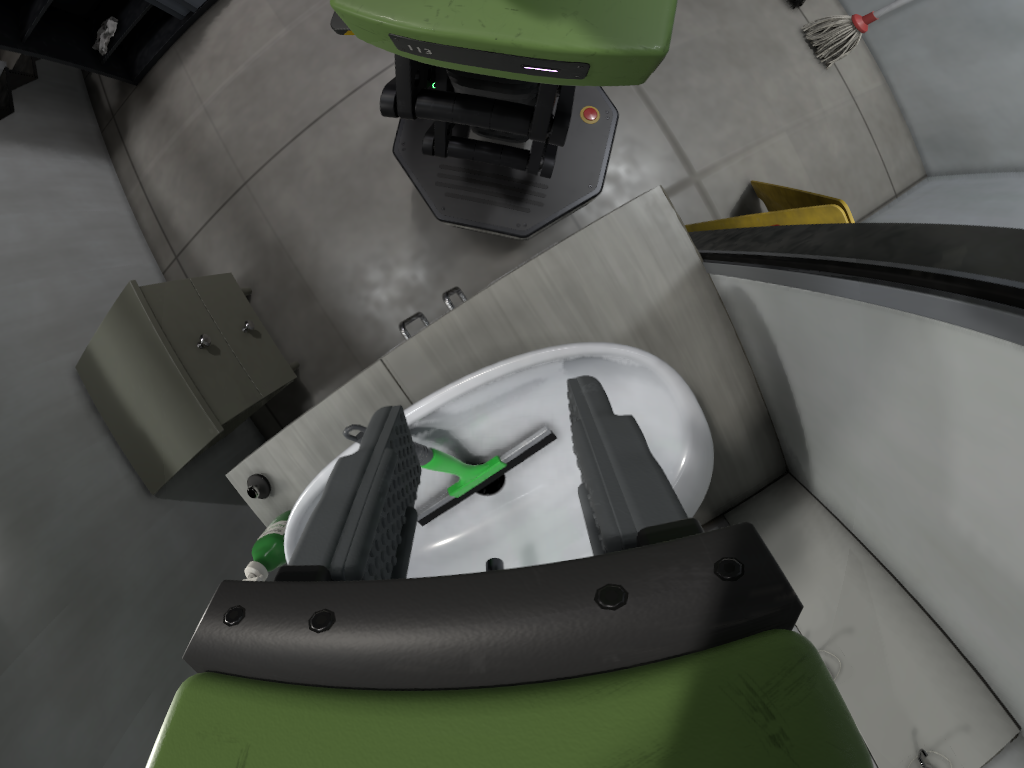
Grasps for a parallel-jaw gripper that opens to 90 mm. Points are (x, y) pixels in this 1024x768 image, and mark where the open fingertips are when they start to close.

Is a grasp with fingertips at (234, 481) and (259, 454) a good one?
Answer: No

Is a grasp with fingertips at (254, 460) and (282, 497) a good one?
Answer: No

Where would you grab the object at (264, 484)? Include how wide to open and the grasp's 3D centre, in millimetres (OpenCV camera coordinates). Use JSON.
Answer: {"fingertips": [[246, 470], [273, 499]], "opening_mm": 61, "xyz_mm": [-381, 153, 592]}

